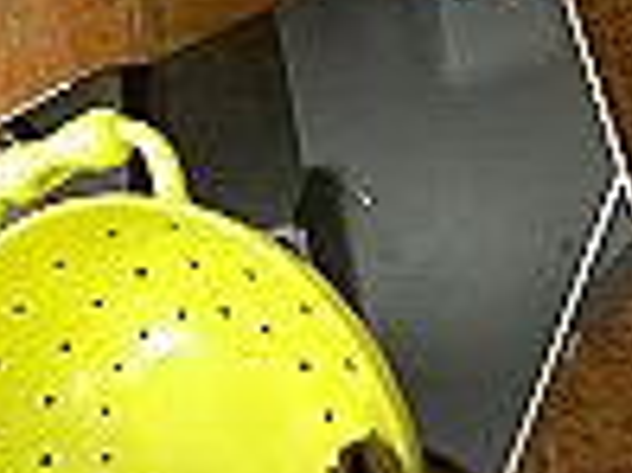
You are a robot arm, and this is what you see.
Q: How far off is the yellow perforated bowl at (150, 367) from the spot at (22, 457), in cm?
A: 3.7 centimeters
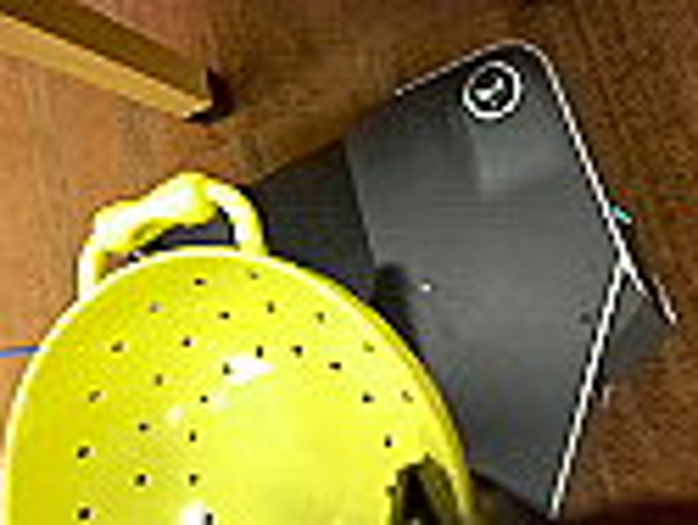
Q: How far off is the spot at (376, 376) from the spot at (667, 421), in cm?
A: 69.1 centimeters
